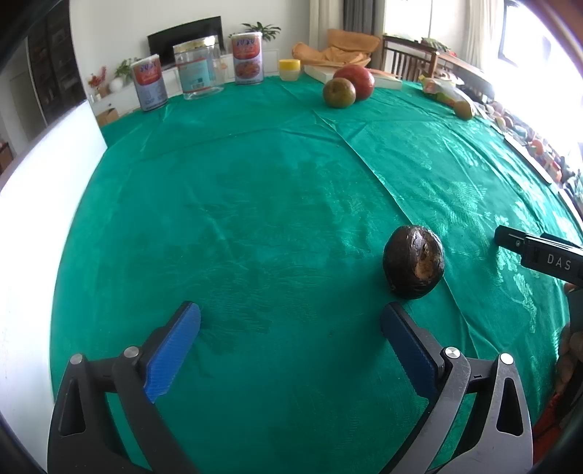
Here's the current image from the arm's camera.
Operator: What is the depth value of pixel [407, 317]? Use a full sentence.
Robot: The estimated depth of pixel [407, 317] from the camera is 8.7 cm.
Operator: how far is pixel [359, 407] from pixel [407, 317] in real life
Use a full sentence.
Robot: Going straight from pixel [407, 317] to pixel [359, 407] covers 4.9 cm.
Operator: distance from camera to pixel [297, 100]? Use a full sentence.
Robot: In this image, the depth of pixel [297, 100] is roughly 29.5 cm.
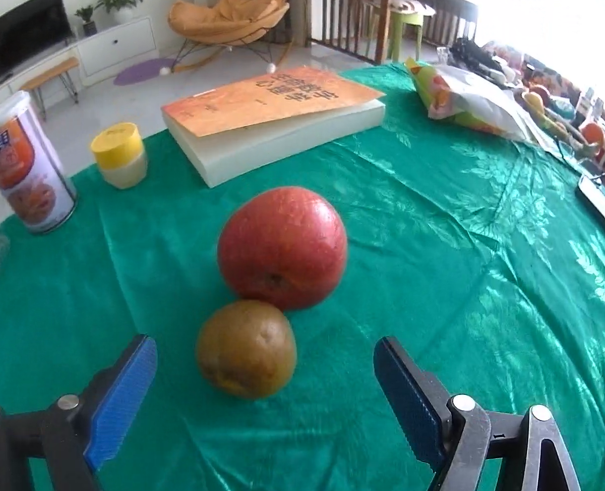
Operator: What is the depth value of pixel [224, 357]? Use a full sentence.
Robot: The estimated depth of pixel [224, 357] from the camera is 11.7 cm.
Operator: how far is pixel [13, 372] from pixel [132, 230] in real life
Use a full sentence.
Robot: Going straight from pixel [132, 230] to pixel [13, 372] covers 14.5 cm.
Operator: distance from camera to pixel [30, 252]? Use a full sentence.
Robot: In this image, the depth of pixel [30, 252] is roughly 18.7 cm.
